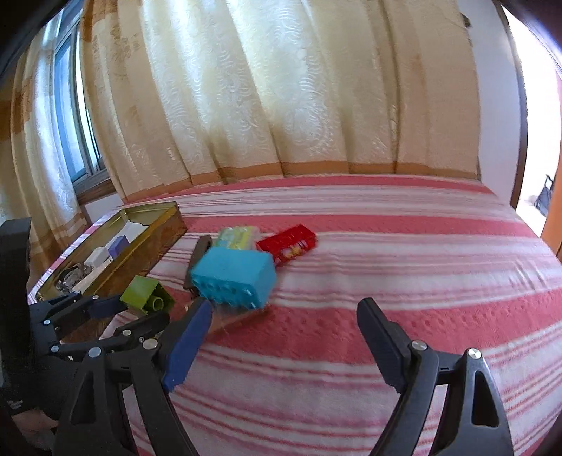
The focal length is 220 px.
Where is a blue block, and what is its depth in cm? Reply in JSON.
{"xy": [235, 277], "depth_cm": 16.2}
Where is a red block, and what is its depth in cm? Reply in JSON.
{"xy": [291, 242], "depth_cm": 23.9}
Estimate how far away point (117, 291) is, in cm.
20.9
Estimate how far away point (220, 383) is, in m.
0.135
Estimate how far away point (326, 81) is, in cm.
33.3
